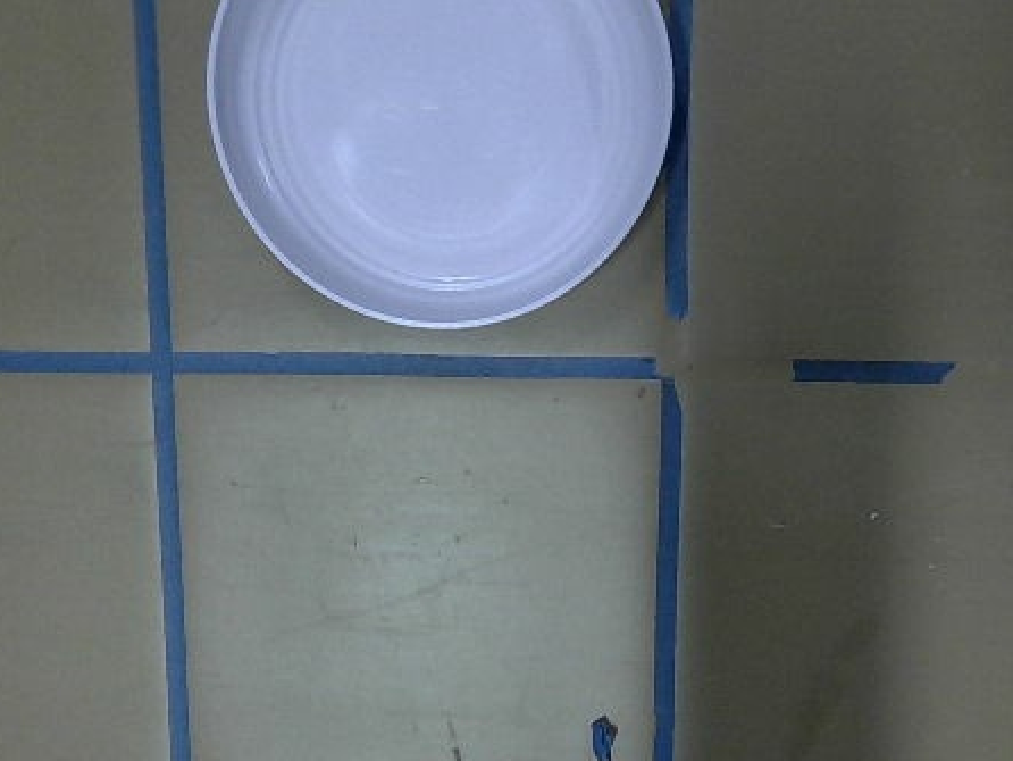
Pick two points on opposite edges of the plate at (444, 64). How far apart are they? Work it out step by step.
Real span ≈ 19.9 cm
Edge pixels: (210, 107), (671, 107)
Apparent span = 671 - 210 = 461 px
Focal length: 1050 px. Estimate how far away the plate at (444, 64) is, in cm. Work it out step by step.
Distance from the camera = focal length × real span / apparent span = 1050 × 19.9 / 461 = 45.3 cm
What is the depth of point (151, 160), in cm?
48.0
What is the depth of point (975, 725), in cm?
51.6
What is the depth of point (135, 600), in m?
0.513
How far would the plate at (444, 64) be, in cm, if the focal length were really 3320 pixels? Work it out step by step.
Distance from the camera = focal length × real span / apparent span = 3320 × 19.9 / 461 = 143.3 cm
